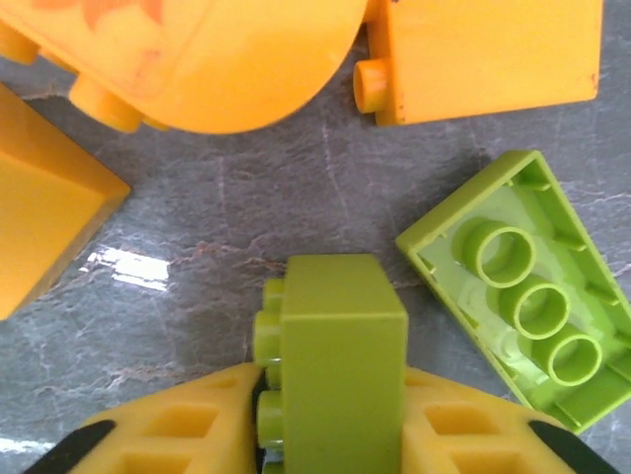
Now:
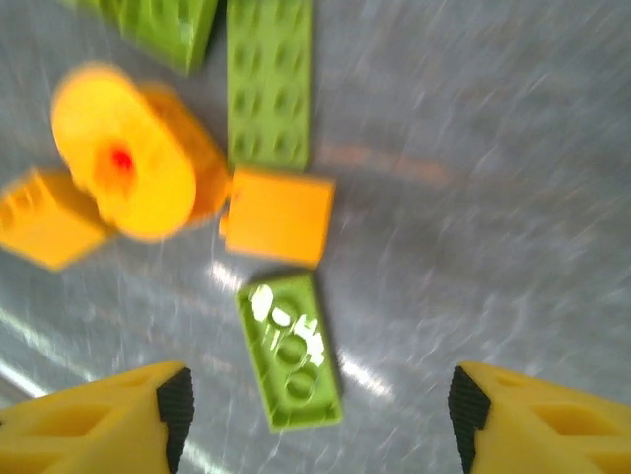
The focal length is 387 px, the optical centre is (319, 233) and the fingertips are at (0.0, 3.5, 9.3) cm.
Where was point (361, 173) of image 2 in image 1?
out of view
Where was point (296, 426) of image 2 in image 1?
[592, 421]
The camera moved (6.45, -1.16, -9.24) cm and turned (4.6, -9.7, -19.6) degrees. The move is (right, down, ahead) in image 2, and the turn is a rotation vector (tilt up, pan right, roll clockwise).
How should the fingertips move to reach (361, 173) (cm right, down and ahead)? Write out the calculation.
Match in image 1: out of view, so can't triangulate
Estimated depth ≈ 15.7 cm
Right of the camera = (x - centre x) × depth / focal length = (361 - 319) × 15.7 / 387 = 1.7 cm
Down from the camera = (y - centre y) × depth / focal length = (173 - 233) × 15.7 / 387 = -2.4 cm
Offset = (right, down, depth) - fingertips = (1.7, -2.4, 15.7) - (0.0, 3.5, 9.3) = (1.7, -5.9, 6.4) cm
Would the fingertips close on that exact spot? no
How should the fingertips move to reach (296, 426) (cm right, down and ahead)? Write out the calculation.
Match in image 1: (592, 421)
Lens distortion: small
Corrected for the turn = (592, 421) rotated by (-4.6, 9.7, 19.6) degrees = (617, 602)
Parallax in x = 617 - 296 = 321 px
Pixels from centre = 617 - 319 = 298 px
Depth = (focal length × move right - pixels from centre × move ahead) / parallax = (387 × 6.45 - 298 × (-9.24)) / 321 = (2496.15 - (-2753.52)) / 321 = 5249.67 / 321 = 16.4 cm
Right of the camera = (x - centre x) × depth / focal length = (296 - 319) × 16.4 / 387 = -1.0 cm
Down from the camera = (y - centre y) × depth / focal length = (426 - 233) × 16.4 / 387 = 8.2 cm
Offset = (right, down, depth) - fingertips = (-1.0, 8.2, 16.4) - (0.0, 3.5, 9.3) = (-1.0, 4.7, 7.1) cm
Would the fingertips close on that exact spot? no
